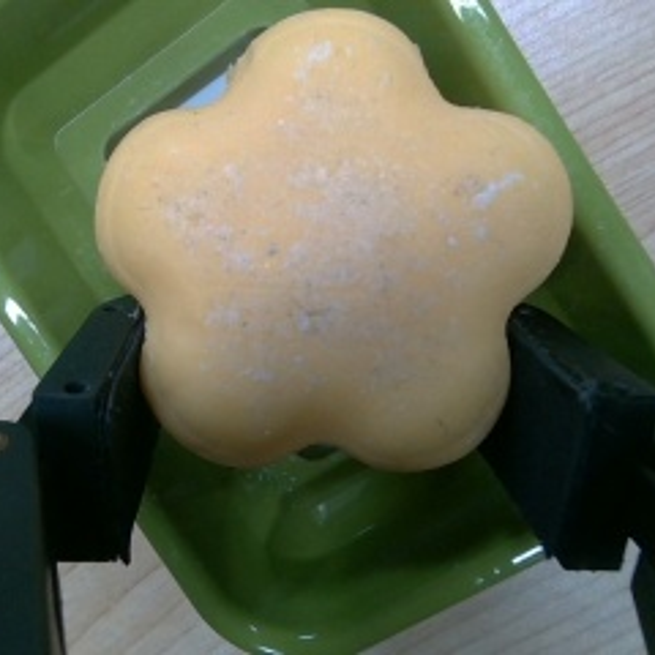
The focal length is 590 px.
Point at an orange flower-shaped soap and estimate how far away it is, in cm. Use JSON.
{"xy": [337, 211], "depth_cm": 7.0}
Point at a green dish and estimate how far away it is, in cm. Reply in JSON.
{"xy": [320, 552], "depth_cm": 12.2}
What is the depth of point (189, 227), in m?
0.072
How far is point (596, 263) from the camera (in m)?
0.091
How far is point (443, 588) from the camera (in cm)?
9.9
